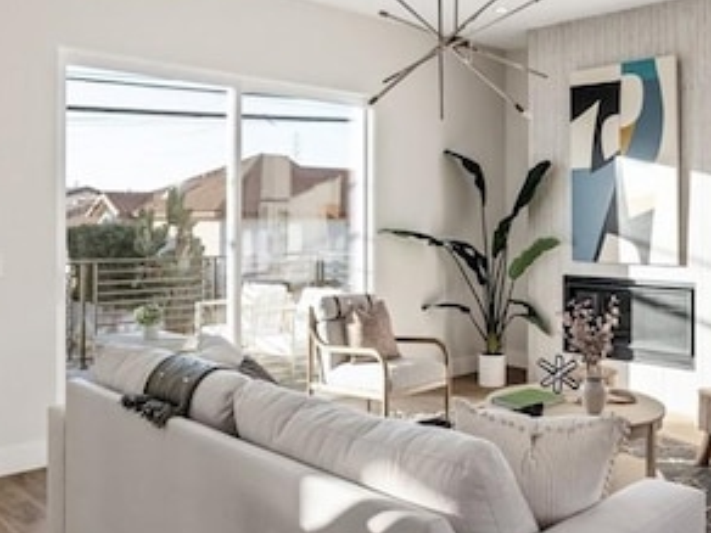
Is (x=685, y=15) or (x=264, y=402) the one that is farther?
(x=685, y=15)

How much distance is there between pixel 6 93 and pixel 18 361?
1.46 meters

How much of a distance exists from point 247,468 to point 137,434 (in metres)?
0.65

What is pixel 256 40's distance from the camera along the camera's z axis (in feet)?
17.3

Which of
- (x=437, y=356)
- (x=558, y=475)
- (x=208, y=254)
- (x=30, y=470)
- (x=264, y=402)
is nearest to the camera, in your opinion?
(x=558, y=475)

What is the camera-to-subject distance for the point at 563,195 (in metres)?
6.08

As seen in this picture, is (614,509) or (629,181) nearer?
(614,509)

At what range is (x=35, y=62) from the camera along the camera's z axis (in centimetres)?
439

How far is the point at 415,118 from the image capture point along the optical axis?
624cm

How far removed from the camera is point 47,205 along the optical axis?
4479mm

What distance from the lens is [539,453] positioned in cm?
191

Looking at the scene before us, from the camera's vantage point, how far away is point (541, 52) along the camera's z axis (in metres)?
6.14

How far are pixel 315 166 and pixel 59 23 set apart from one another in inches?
78.9

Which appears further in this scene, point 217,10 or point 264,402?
point 217,10

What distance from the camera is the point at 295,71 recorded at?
18.0 ft

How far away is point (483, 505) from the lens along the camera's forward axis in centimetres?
173

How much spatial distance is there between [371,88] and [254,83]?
3.52 feet

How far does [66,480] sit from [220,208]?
8.05 feet

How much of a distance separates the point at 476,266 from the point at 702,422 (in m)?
2.66

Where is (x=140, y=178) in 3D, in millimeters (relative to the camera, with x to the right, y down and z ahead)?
(-1332, -563, 4932)

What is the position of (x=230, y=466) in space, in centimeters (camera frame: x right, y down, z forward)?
(-33, 54, 218)

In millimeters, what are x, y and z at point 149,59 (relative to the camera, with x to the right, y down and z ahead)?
(-1249, -1286, 4783)

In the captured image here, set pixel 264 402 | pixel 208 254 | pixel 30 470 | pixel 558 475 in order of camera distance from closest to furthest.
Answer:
pixel 558 475 → pixel 264 402 → pixel 30 470 → pixel 208 254
